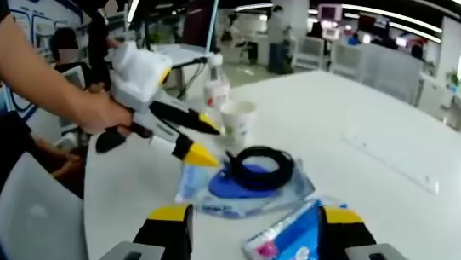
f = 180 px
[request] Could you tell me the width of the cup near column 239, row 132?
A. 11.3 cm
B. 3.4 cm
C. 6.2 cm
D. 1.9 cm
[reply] C.
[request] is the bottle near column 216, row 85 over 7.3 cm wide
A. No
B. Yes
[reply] A.
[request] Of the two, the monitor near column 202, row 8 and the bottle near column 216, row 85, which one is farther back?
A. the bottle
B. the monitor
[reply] B.
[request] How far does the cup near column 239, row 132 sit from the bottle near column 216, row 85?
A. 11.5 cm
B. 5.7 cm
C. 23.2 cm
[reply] A.
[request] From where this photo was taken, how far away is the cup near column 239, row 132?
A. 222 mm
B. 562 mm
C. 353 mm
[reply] C.
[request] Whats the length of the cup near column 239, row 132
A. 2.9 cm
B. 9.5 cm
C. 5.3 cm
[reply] B.
